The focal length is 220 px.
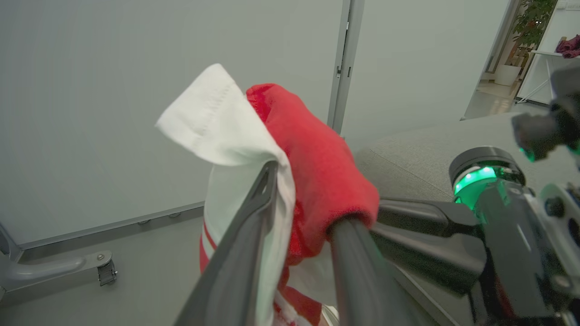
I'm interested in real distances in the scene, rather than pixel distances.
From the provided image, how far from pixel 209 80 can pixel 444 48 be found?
121.4 cm

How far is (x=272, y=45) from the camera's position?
61.9 centimetres

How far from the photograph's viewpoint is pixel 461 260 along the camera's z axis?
98mm

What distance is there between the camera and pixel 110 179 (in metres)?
0.569

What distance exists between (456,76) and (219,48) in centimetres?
118.2

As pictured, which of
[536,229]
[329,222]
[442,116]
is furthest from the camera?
[442,116]

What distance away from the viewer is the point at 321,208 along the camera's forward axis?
0.081 metres

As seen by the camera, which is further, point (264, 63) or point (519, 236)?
point (264, 63)

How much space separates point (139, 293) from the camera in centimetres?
53.3

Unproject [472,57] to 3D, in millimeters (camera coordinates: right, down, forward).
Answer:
(939, -505, 1104)

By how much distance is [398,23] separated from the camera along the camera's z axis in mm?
793

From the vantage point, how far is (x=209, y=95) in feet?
0.354

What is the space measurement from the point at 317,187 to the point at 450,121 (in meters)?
1.529

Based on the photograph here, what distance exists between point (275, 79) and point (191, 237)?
0.563 metres

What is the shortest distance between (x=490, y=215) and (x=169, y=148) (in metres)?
0.663

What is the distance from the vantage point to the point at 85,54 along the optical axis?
17.20 inches

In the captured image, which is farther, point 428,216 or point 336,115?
point 336,115

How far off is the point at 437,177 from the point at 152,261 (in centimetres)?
76.4

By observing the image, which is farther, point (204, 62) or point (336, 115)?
point (336, 115)

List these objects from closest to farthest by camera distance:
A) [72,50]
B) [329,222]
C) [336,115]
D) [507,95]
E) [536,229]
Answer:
1. [329,222]
2. [536,229]
3. [72,50]
4. [336,115]
5. [507,95]

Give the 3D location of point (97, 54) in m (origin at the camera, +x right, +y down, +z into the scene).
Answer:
(-0.408, -0.214, 0.446)

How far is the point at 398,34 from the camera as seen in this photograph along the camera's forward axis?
2.678 ft

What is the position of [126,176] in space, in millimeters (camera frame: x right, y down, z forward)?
(-444, 57, 584)
